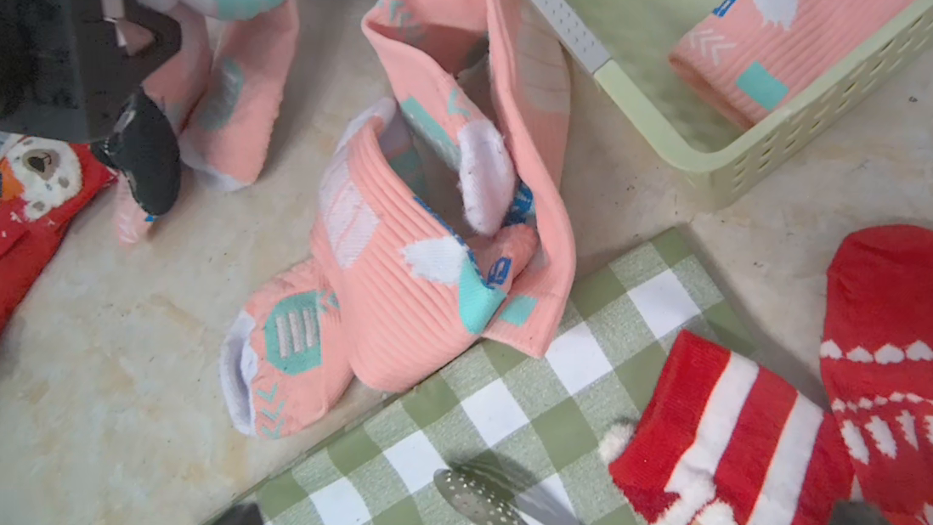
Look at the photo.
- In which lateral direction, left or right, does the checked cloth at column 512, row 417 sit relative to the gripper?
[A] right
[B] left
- [B]
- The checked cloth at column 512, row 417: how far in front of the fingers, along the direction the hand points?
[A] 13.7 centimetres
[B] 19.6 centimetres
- [A]
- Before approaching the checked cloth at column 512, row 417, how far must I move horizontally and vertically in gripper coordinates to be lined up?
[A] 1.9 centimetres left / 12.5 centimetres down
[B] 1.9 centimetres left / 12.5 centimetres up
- [A]
